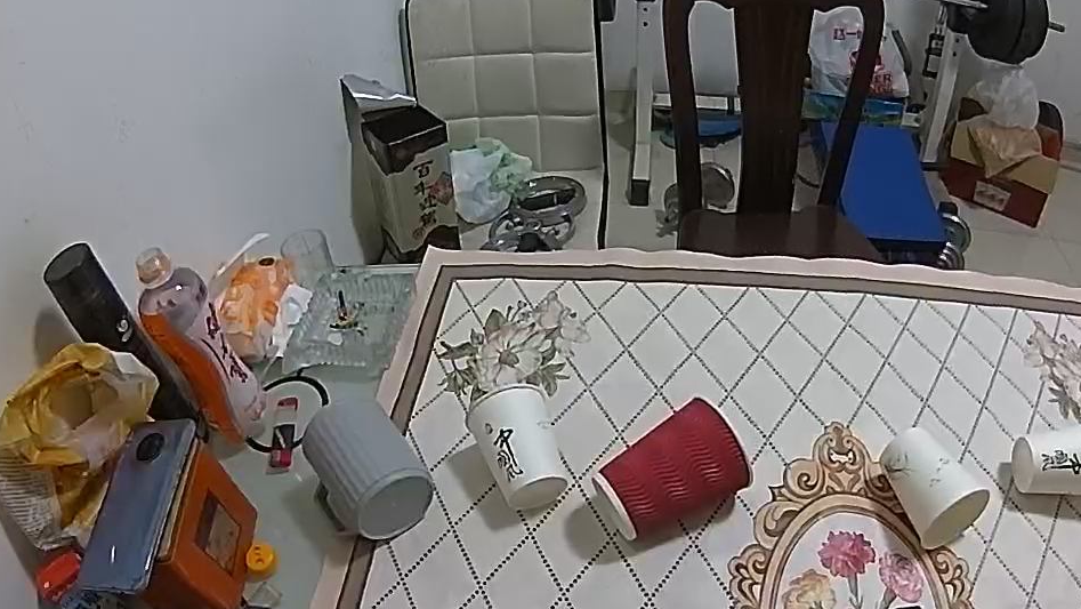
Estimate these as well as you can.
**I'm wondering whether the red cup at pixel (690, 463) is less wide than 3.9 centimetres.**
no

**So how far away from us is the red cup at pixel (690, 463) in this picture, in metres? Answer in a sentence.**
Seen from the camera, the red cup at pixel (690, 463) lies at a depth of 0.539 metres.

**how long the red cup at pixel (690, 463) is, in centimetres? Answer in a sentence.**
The overall length of the red cup at pixel (690, 463) works out to 11.7 centimetres.

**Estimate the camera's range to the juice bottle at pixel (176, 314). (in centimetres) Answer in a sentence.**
The distance from the camera to the juice bottle at pixel (176, 314) is 52.8 centimetres.

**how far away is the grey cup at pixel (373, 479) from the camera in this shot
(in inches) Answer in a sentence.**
Relative to the camera, the grey cup at pixel (373, 479) sits at a depth of 21.2 inches.

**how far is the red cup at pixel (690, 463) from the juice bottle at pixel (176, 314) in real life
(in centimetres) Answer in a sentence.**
The red cup at pixel (690, 463) lies at a distance from the juice bottle at pixel (176, 314) of about 45.0 centimetres.

